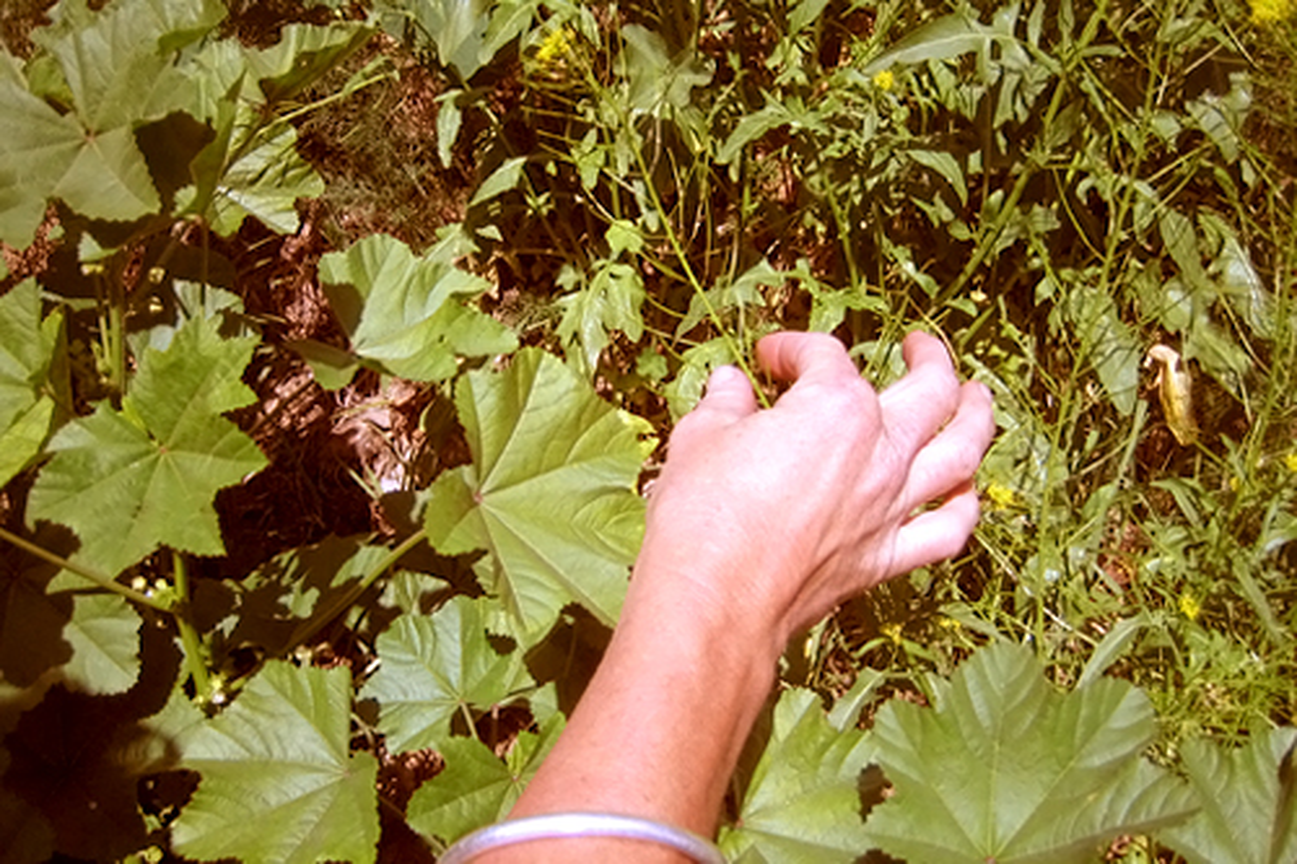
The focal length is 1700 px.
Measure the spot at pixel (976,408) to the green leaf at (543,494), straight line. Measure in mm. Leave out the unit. 153
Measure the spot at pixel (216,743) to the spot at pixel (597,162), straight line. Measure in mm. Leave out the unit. 295
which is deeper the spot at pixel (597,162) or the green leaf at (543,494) spot at pixel (597,162)
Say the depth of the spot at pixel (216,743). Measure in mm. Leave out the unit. 578
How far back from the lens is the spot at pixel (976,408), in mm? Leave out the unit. 589
